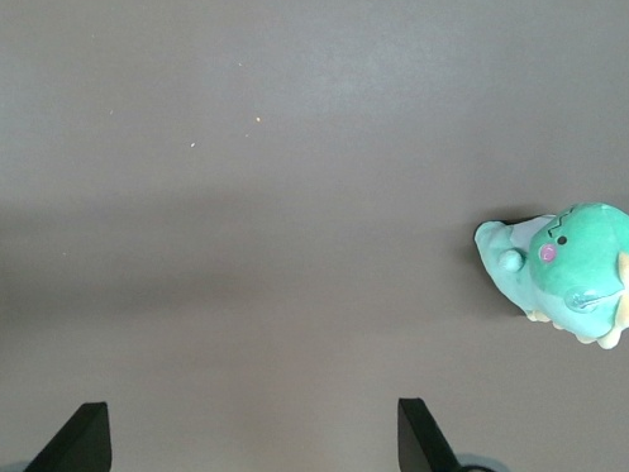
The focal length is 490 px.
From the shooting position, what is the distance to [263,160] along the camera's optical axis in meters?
0.562

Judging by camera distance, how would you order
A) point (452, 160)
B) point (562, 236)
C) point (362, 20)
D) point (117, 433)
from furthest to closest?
point (117, 433) > point (452, 160) > point (362, 20) > point (562, 236)

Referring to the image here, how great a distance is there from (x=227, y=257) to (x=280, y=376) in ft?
0.555

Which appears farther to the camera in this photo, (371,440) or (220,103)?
(371,440)

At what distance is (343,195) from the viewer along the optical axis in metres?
0.576

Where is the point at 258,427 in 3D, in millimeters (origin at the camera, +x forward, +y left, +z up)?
(637, 73, -250)

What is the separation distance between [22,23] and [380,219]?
457mm

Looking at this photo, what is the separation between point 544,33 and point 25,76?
578 mm

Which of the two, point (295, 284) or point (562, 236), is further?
point (295, 284)

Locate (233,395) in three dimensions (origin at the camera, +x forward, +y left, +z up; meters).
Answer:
(0.626, 0.105, -0.205)

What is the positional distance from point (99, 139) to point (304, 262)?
0.277 m

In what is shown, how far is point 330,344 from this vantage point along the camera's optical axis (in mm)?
617

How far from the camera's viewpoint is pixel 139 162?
1.817 feet

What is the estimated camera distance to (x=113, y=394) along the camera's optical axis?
0.616m

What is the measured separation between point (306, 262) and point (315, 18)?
0.276 m

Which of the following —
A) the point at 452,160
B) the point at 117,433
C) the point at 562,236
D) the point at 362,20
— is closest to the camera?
the point at 562,236

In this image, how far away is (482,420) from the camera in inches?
25.69

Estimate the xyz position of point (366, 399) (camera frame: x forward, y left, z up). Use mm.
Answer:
(637, -66, -210)

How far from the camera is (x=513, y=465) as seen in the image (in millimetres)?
670

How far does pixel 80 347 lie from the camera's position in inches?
23.63

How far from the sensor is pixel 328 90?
549 mm

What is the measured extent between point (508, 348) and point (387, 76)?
36.8cm

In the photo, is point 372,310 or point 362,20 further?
point 372,310
